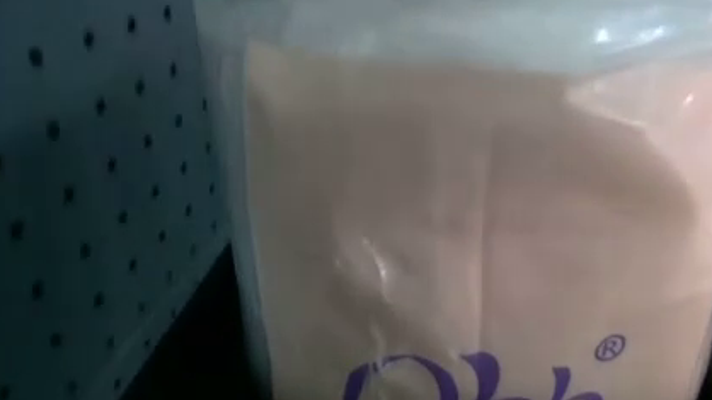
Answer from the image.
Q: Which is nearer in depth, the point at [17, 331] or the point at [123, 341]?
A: The point at [17, 331].
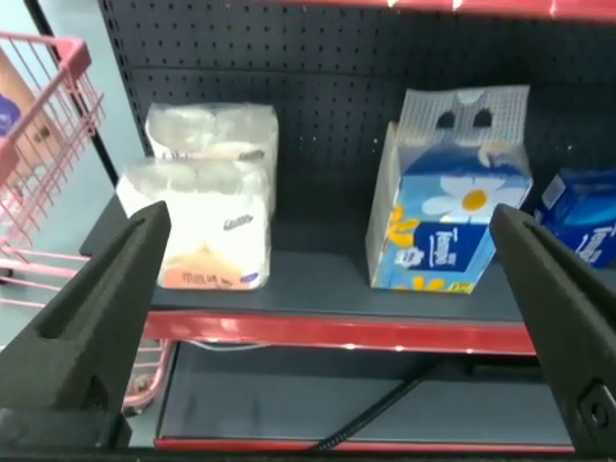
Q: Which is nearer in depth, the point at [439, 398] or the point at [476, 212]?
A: The point at [476, 212].
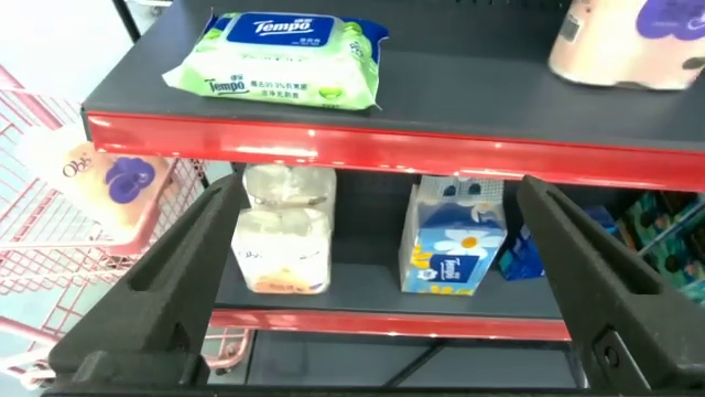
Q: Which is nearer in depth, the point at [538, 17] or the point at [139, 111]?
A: The point at [139, 111].
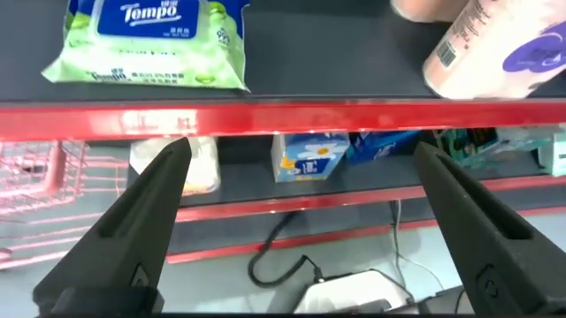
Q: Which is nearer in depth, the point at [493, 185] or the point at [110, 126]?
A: The point at [110, 126].
